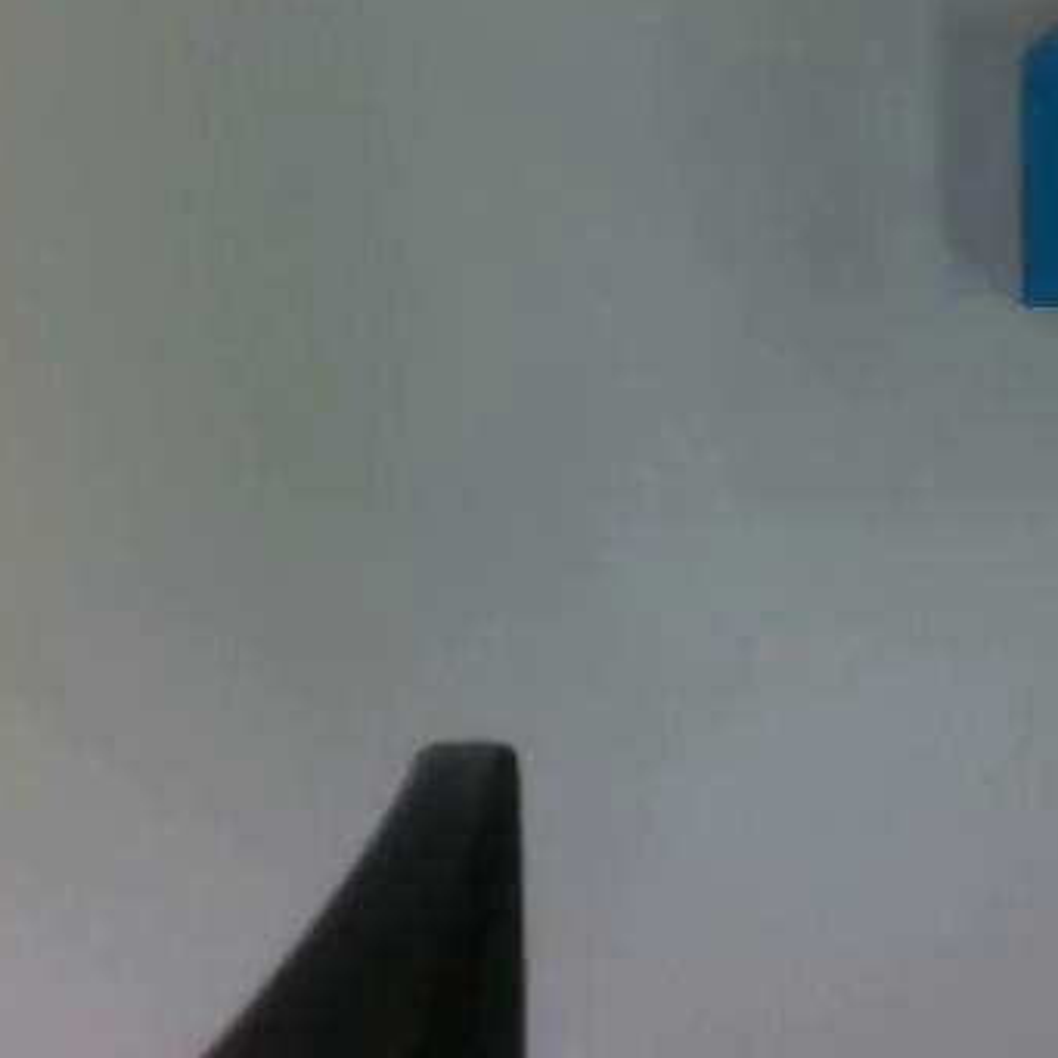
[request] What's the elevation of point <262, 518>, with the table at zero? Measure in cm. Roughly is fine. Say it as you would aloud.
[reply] Zero centimetres.
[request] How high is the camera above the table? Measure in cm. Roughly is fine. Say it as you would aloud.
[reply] Thirty-four centimetres.
